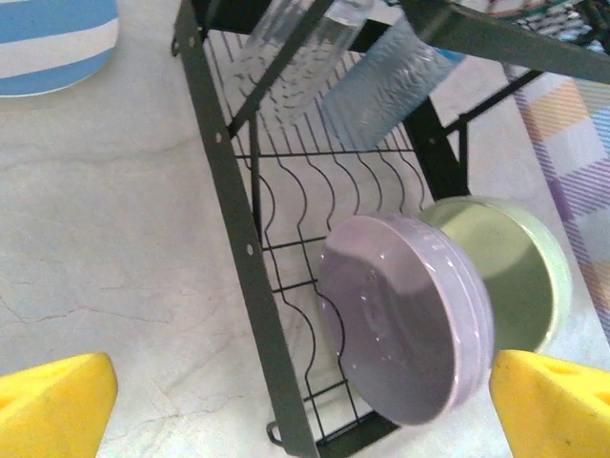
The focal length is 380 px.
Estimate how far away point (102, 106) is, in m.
0.320
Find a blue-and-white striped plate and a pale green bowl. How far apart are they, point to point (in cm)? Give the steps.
Blue-and-white striped plate: at (53, 37), depth ≈ 30.8 cm
Pale green bowl: at (509, 272), depth ≈ 31.8 cm
Gap in the image plane ≈ 43.1 cm
Depth gap = 31.8 - 30.8 = 1.0 cm
Straight-line distance = sqrt(gap in the image plane^2 + depth gap^2) = sqrt(43.1^2 + 1.0^2) = 43.1 cm
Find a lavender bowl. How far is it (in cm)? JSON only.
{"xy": [405, 329], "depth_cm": 29.5}
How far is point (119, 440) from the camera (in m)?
0.249
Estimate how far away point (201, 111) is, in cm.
32.1
